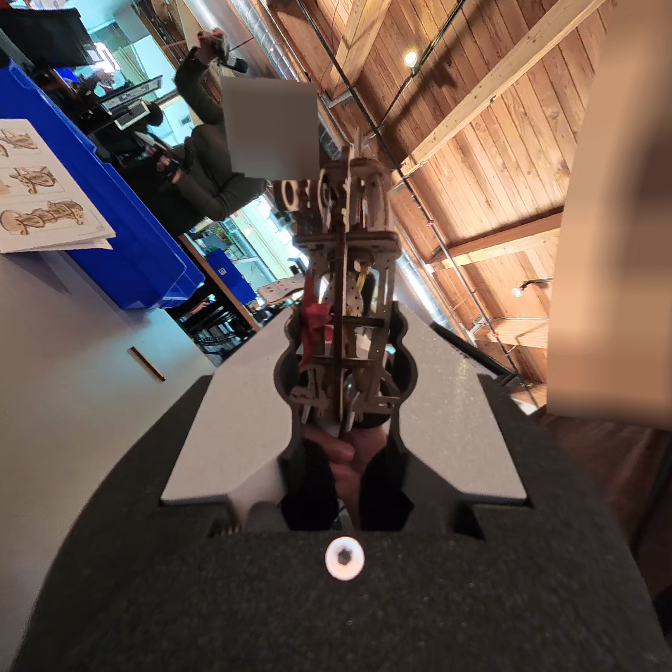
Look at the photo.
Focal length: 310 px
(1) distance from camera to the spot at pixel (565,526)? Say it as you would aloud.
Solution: Two inches.
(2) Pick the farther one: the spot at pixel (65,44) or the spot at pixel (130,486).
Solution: The spot at pixel (65,44).
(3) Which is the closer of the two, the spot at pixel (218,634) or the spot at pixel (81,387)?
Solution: The spot at pixel (218,634).
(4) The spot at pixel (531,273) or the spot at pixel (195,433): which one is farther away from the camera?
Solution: The spot at pixel (531,273).
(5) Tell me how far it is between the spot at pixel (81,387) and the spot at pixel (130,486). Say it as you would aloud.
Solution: Nine inches.
